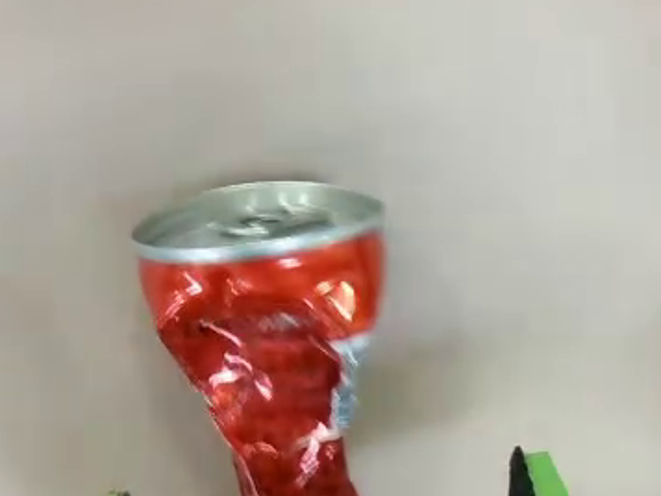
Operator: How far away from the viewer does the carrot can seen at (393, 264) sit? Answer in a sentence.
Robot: I can't tell, because I don't see any carrot can.
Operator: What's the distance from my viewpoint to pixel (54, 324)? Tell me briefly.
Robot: Roughly 6.1 inches.
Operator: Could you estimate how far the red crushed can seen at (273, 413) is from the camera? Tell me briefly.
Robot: 4.8 inches or so.
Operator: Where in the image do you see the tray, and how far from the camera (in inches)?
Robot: I can't find the tray in this picture.
